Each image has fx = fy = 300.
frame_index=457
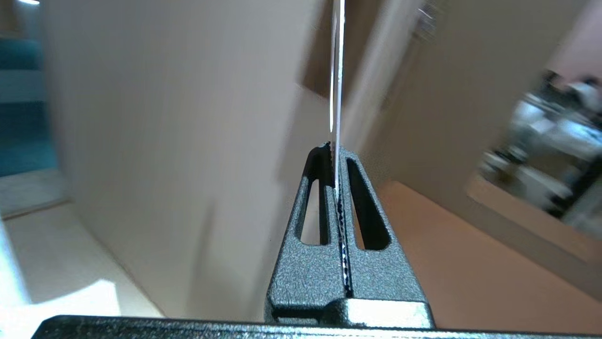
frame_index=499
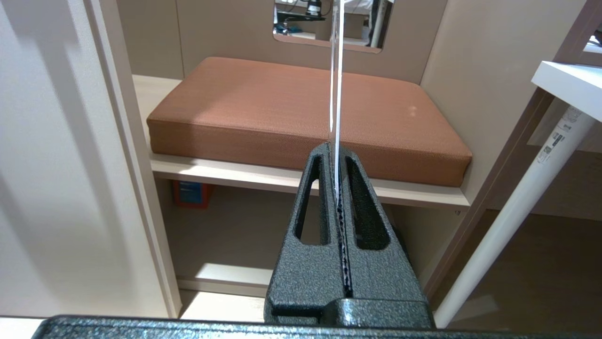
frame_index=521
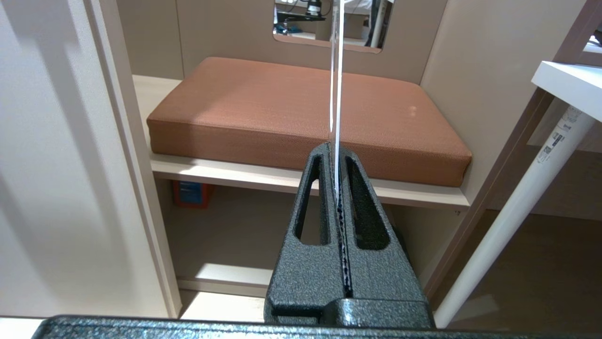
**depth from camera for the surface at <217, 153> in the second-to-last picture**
65.1 centimetres

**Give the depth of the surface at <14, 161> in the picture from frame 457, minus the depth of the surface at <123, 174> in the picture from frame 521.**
76.1 centimetres

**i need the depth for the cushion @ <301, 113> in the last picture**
68.7 centimetres

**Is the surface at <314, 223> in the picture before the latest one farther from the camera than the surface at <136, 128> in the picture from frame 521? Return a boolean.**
True

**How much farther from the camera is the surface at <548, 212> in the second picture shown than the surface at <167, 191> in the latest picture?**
38.1 centimetres

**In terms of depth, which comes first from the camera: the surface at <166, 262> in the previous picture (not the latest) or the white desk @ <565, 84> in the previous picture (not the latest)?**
The white desk @ <565, 84> in the previous picture (not the latest)

